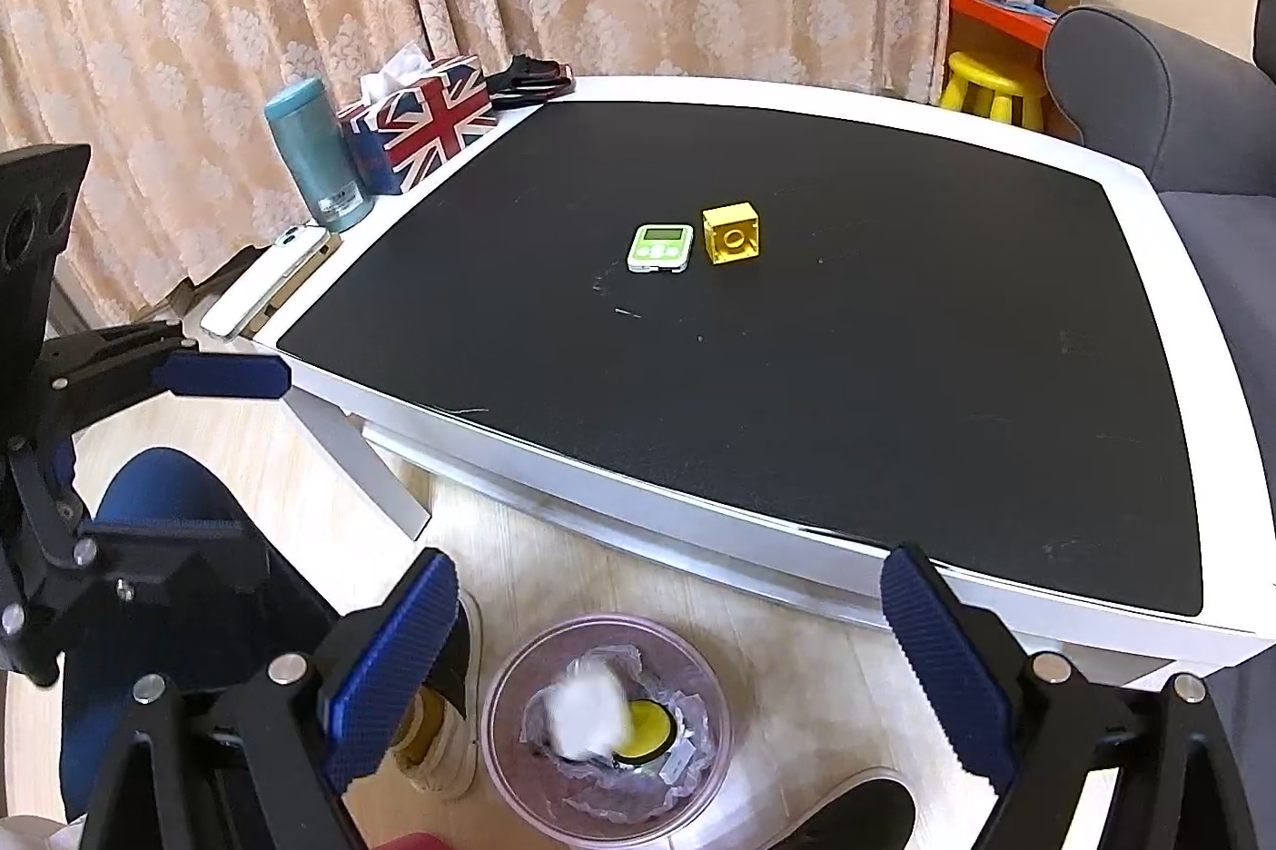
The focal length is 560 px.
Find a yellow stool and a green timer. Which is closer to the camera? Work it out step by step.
Yellow stool: pixel (1000, 82), depth: about 105.2 cm
Green timer: pixel (662, 246), depth: about 36.9 cm
Depths: 36.9 < 105.2
Closer to the camera: green timer
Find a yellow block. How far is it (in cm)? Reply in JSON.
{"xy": [733, 230], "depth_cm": 34.5}
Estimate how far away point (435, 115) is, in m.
0.501
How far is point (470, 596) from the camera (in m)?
0.702
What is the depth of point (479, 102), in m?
0.549
